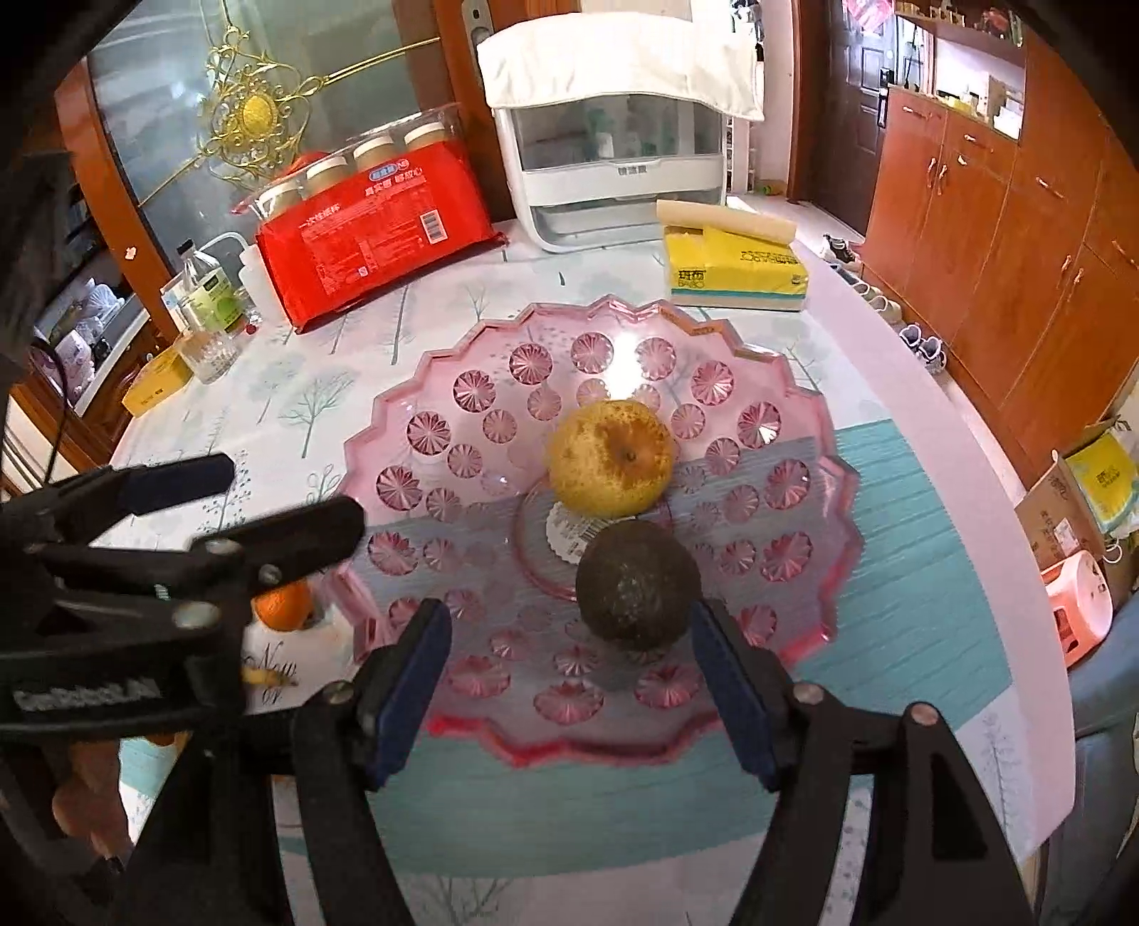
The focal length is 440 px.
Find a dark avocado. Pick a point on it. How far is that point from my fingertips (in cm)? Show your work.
Where the fingertips would meet: at (574, 609), depth ≈ 12.9 cm
Dark avocado: at (636, 585), depth ≈ 17.4 cm
Forward = object depth - fingertip depth = 17.4 - 12.9 = 4.5 cm
Right of the fingertips ≈ 2.6 cm
Down from the fingertips ≈ 0.2 cm
Distance = sqrt(forward^2 + right^2 + down^2) = sqrt(4.5^2 + 2.6^2 + 0.2^2) = 5.2 cm
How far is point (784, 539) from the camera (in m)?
0.20
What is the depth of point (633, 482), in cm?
22.0
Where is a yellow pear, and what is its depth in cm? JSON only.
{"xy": [611, 456], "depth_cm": 21.7}
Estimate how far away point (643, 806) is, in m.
0.17
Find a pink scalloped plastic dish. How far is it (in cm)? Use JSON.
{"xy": [399, 456], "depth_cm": 24.8}
